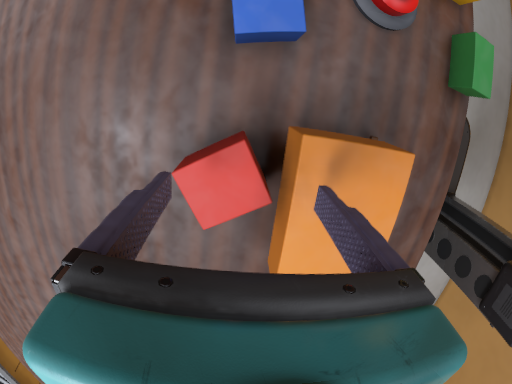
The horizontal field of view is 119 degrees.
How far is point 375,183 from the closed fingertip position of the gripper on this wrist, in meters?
0.146

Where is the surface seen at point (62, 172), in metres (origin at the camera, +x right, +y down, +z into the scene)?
(-0.322, -0.032, 0.321)

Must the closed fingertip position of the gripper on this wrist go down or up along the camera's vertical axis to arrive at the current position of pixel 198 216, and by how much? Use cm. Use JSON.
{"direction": "down", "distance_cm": 2.9}

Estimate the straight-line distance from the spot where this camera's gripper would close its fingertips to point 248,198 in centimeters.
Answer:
7.0

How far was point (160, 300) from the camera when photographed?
0.198 ft

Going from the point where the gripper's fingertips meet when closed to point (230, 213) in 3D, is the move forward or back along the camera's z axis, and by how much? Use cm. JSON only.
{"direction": "forward", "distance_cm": 7.5}

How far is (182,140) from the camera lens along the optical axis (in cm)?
32.1

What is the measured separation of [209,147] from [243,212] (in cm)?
9.5

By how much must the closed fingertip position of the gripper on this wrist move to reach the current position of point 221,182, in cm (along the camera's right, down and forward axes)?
(-2.9, -1.0, 6.0)

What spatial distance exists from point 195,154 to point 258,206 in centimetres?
10.5

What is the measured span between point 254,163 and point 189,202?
8.7cm

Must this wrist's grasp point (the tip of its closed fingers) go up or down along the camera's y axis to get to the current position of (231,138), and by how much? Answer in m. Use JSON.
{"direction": "up", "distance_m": 0.065}

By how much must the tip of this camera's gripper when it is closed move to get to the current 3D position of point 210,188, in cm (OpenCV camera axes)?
(-4.1, -0.3, 6.2)

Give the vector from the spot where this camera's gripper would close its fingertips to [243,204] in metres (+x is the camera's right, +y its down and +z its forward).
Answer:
(-0.005, 0.015, 0.072)

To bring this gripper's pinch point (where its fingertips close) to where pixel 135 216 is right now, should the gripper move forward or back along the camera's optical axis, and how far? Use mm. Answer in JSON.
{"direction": "back", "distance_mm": 85}

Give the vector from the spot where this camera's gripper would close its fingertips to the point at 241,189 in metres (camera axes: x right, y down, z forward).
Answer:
(-0.007, -0.002, 0.065)

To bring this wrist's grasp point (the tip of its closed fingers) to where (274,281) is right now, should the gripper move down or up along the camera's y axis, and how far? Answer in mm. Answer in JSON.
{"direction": "down", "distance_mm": 29}

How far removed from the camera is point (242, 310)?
2.43 inches

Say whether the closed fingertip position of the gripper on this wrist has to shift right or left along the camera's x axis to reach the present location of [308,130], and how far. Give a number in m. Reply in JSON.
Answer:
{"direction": "right", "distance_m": 0.068}

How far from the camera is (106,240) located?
3.79 inches
